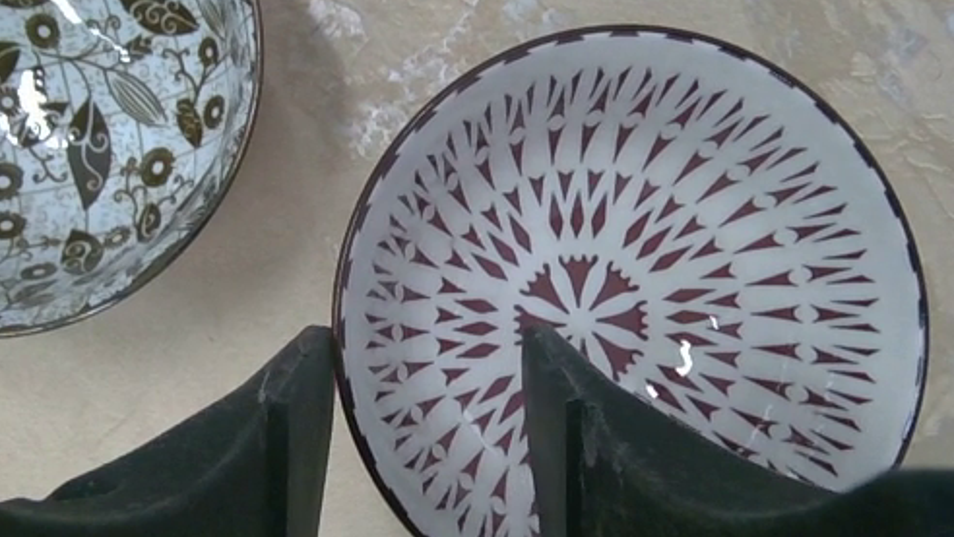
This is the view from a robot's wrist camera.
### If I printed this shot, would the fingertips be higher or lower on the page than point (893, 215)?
lower

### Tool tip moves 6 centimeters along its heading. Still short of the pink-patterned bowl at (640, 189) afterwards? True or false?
false

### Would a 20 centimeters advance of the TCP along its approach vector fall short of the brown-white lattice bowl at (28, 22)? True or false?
false

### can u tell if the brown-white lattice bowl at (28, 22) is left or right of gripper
left

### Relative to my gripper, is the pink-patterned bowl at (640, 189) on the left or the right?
right

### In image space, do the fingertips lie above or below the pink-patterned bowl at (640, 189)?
below

